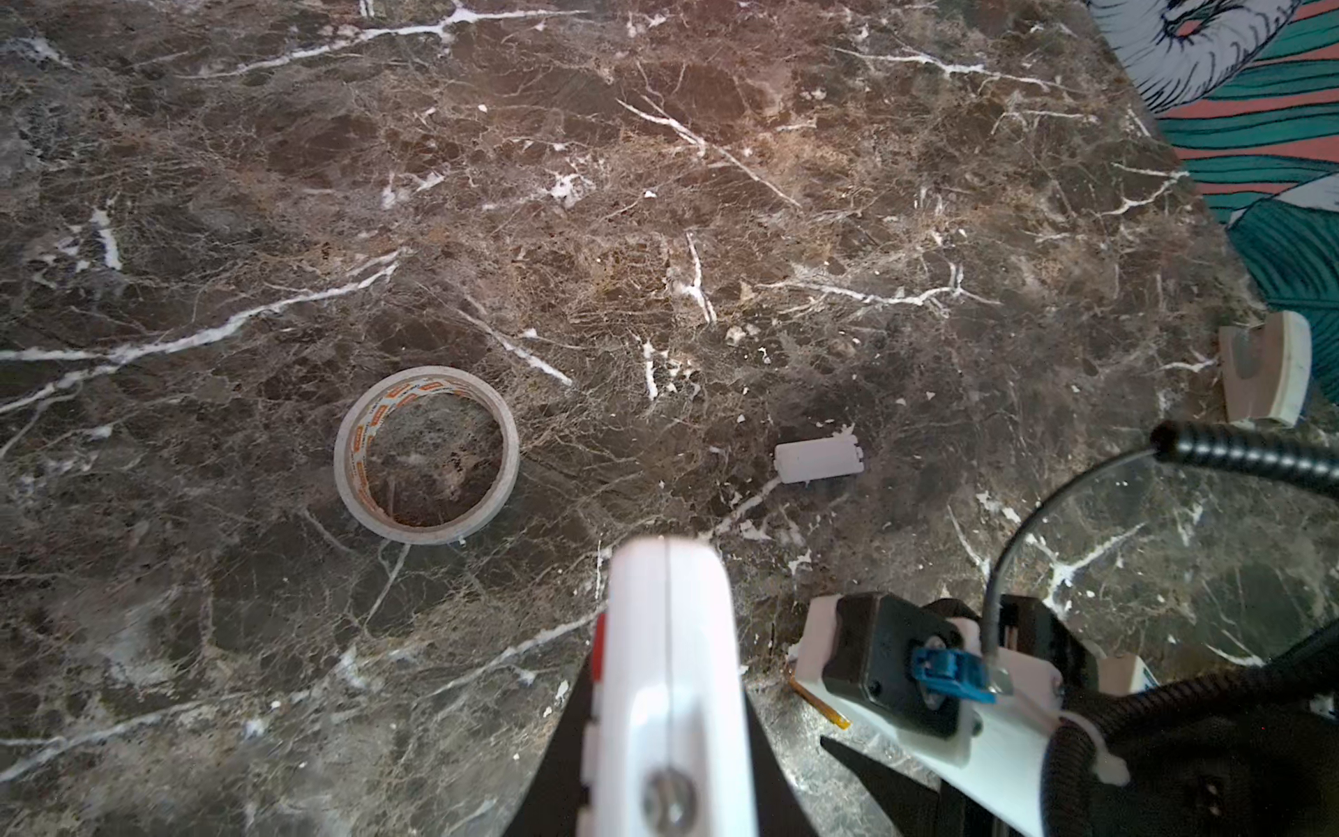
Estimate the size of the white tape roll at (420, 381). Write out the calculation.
True span ≈ 9.0 cm
Opposite edges: (426, 366), (426, 543)
Span in the image = 543 − 366 = 177 px
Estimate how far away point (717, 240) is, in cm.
36.3
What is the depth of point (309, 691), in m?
0.232
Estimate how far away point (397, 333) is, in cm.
29.0
